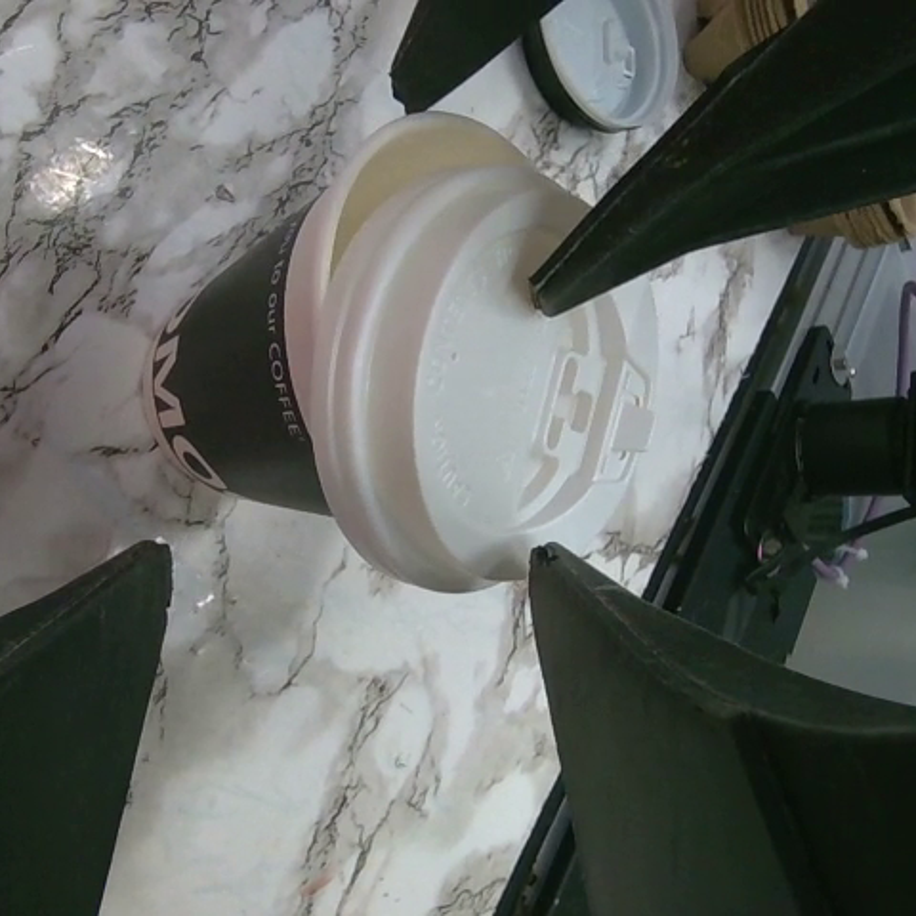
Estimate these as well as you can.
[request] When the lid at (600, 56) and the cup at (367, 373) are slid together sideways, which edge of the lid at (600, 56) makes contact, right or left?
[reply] left
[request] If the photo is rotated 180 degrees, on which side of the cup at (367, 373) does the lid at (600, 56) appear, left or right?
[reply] left
